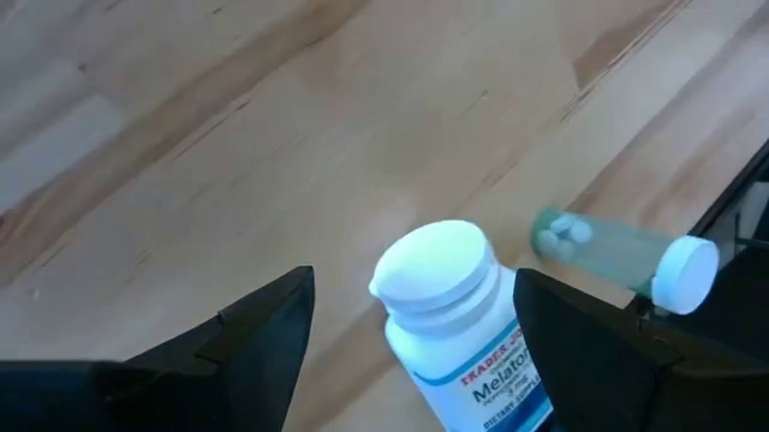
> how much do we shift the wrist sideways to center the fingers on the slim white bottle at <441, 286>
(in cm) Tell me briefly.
0.7 centimetres right or so.
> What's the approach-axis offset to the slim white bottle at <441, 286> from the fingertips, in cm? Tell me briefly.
1.1 centimetres forward.
